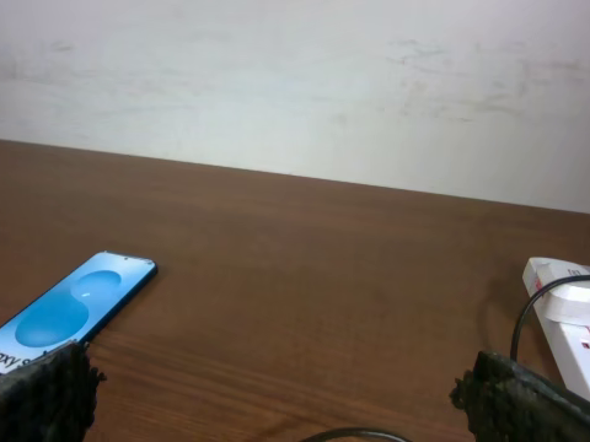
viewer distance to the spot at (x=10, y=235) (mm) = 456
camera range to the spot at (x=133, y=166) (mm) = 653
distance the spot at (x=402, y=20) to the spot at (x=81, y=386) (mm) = 544
